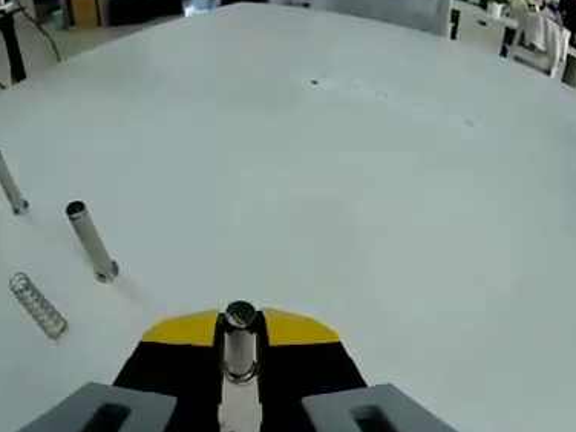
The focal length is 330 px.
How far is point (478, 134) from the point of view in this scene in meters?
0.353

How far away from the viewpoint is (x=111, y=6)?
124.04 inches

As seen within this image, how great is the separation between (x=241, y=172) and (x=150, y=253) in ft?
0.343

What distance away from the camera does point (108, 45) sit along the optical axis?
55.6cm

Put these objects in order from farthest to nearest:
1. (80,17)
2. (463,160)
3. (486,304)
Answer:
1. (80,17)
2. (463,160)
3. (486,304)

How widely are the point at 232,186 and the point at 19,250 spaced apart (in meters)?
0.177

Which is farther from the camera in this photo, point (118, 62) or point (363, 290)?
point (118, 62)

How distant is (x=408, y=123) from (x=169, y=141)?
0.267 m

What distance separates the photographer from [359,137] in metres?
0.320

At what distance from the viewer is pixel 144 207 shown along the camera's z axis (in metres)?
0.227

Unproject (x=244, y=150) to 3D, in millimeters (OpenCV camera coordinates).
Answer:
(-39, -59, 289)

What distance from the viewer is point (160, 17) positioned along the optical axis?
345.6 centimetres

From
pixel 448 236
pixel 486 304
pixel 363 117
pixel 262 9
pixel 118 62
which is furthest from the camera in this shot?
pixel 262 9

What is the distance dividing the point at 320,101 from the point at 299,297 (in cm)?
26.5

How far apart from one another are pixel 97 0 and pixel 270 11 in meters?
3.880

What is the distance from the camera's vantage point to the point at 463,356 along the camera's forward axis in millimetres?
160

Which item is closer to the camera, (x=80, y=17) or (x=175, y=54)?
(x=175, y=54)

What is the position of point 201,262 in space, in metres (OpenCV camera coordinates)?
(-0.053, 0.030, 0.198)

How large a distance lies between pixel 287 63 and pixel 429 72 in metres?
0.266

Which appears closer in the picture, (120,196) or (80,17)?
(120,196)

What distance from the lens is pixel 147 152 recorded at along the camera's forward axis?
0.278 m

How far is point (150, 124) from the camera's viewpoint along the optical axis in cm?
31.4

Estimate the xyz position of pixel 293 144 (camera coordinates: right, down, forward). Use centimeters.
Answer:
(0.6, -6.7, 30.1)
